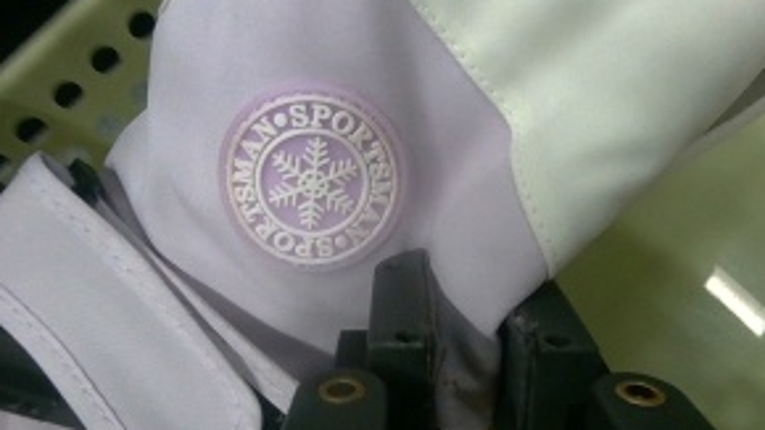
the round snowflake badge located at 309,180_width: 3 centimetres
